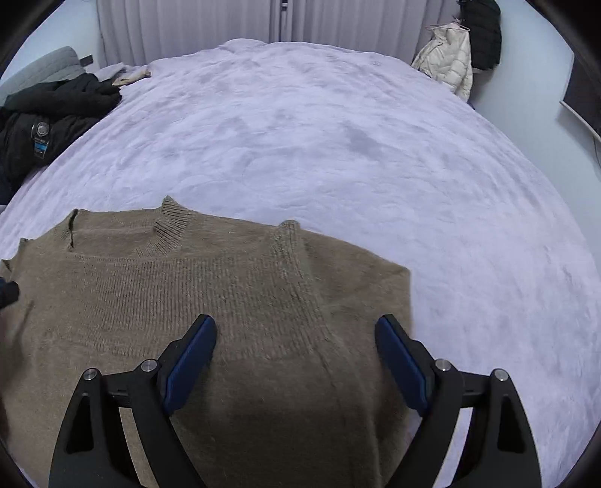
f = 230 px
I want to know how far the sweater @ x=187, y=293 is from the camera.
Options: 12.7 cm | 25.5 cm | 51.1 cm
12.7 cm
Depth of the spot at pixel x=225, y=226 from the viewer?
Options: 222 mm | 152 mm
152 mm
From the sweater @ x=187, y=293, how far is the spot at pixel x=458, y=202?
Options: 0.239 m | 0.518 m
0.239 m
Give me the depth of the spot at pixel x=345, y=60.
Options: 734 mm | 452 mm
452 mm
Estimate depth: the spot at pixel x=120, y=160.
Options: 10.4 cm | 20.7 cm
20.7 cm
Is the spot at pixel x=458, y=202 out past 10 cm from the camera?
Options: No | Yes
Yes
